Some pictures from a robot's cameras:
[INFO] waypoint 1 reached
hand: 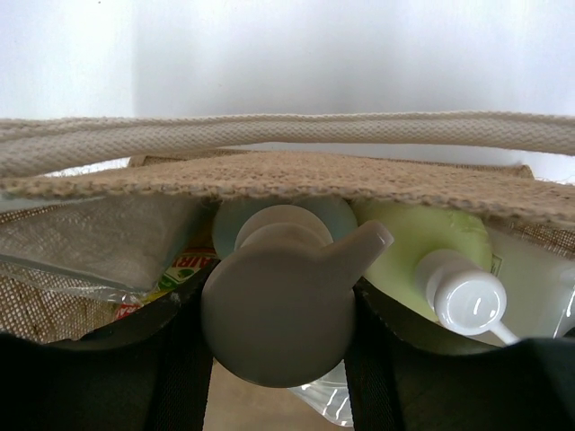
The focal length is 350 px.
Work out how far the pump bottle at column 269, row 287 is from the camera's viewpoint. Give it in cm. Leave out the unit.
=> 10.3
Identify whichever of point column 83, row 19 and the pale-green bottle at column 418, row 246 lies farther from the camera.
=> point column 83, row 19
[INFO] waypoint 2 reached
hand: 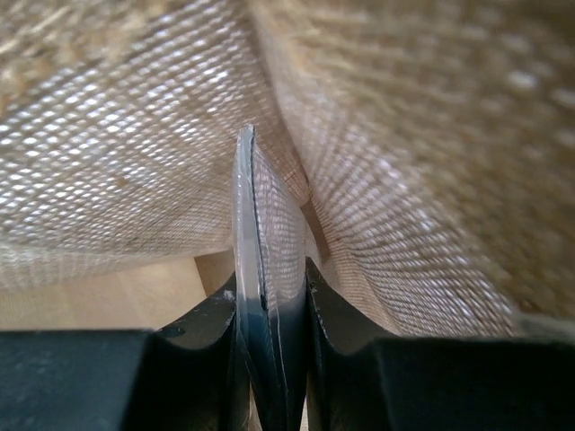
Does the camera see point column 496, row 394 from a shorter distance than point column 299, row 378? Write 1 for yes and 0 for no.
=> 1
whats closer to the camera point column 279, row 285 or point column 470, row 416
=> point column 470, row 416
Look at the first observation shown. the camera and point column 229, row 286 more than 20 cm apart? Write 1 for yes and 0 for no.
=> 0
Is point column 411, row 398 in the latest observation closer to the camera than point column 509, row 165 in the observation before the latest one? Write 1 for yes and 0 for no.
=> 1
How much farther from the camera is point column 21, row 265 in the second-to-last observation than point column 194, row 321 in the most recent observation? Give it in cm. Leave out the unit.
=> 4.9
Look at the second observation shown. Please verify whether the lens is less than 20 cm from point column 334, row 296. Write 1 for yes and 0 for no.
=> 1
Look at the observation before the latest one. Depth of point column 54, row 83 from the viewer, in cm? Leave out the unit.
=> 29.8
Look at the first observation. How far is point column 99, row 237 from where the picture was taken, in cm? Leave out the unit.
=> 15.1
